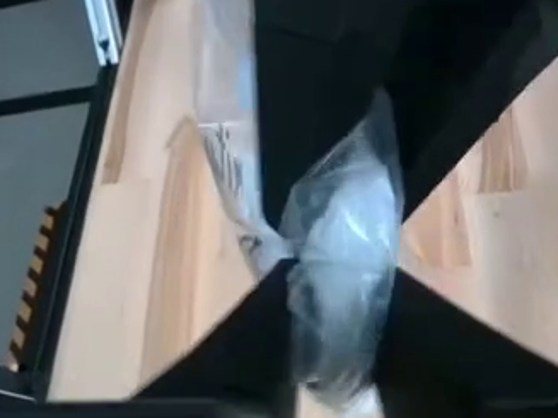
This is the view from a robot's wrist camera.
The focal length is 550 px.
Input: What's the depth of the spot at <299, 86> in this frame (mm)? Use a full sentence.
Output: From where the picture was taken, the spot at <299, 86> is about 92mm away.
Input: Who is nearer to the camera, the spot at <396, 116> or the spot at <9, 326>? Use a full sentence.
Output: Comparing the spot at <396, 116> and the spot at <9, 326>, the smaller distance from the camera belongs to the spot at <396, 116>.
Input: what is distance of the spot at <529, 176> to the camera
Answer in mm. Tell me briefly.
Output: The spot at <529, 176> sits 349mm from the camera.
